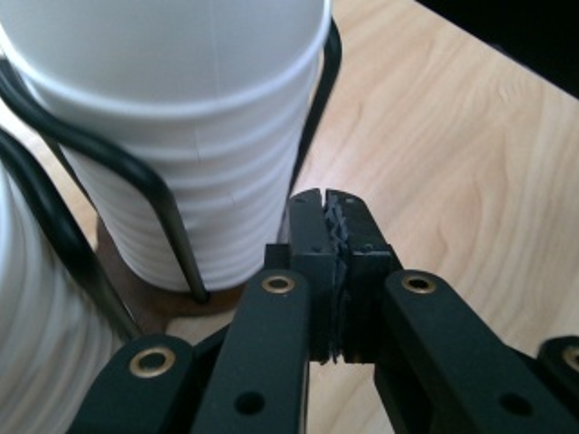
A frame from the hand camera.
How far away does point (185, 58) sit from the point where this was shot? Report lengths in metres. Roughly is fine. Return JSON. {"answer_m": 0.08}
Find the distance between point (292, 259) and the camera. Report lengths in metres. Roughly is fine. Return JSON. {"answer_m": 0.08}
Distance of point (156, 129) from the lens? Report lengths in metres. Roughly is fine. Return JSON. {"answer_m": 0.09}
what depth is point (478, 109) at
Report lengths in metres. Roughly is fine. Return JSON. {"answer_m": 0.31}
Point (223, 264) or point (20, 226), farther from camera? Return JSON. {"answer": "point (223, 264)"}
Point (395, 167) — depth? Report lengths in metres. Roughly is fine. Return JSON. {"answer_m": 0.27}
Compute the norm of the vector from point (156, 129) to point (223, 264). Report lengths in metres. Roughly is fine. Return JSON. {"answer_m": 0.09}
